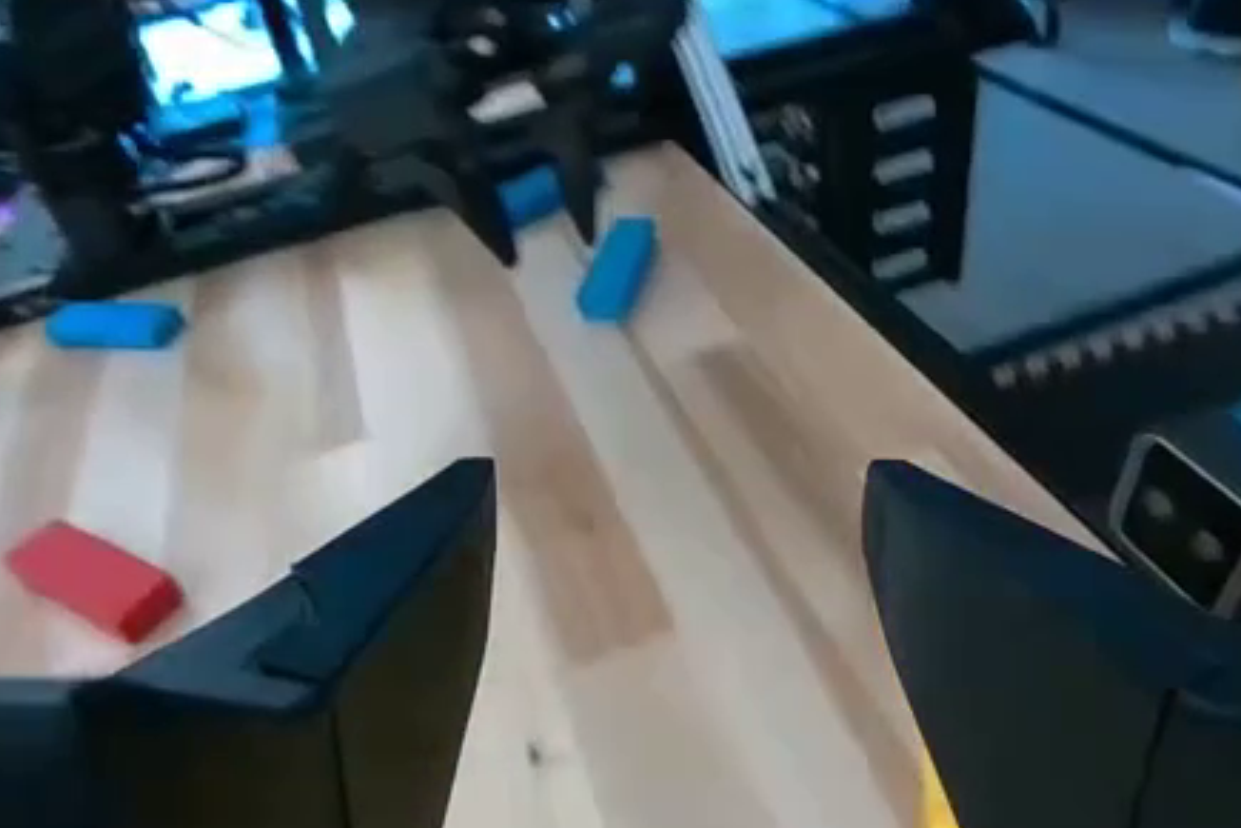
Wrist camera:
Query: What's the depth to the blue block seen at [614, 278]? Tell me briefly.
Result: About 46.8 centimetres.
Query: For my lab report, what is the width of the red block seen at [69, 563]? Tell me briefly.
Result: It measures about 2.6 centimetres.
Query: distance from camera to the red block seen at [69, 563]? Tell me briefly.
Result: I'd say 35.2 centimetres.
